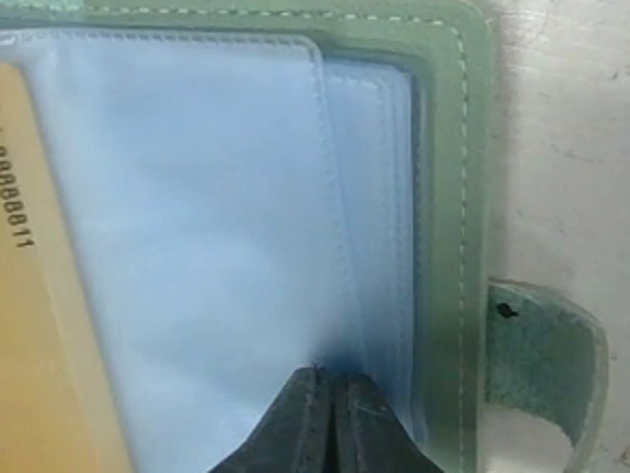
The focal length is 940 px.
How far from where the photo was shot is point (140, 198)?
0.14m

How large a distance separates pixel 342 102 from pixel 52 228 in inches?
2.01

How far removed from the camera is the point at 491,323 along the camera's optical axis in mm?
138

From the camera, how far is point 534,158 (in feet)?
0.42

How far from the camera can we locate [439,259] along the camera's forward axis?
13.4 centimetres

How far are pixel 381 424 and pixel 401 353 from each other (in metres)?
0.03

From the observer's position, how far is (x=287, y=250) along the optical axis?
13.8cm

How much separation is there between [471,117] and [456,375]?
0.132ft

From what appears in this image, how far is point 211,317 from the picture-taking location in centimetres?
14.8

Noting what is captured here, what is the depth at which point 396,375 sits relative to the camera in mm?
142

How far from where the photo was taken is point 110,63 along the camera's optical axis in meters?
0.13

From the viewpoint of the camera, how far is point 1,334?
15.2cm

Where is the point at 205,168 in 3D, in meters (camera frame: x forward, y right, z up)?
(0.136, -0.016, 0.010)

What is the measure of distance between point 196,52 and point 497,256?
0.05 metres

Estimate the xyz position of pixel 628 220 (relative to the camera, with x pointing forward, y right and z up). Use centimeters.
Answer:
(12.6, 4.3, 0.2)

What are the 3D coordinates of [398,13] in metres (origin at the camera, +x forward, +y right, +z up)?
(0.124, 0.011, 0.029)

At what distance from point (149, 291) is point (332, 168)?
0.126 feet

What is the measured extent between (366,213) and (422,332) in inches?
0.82
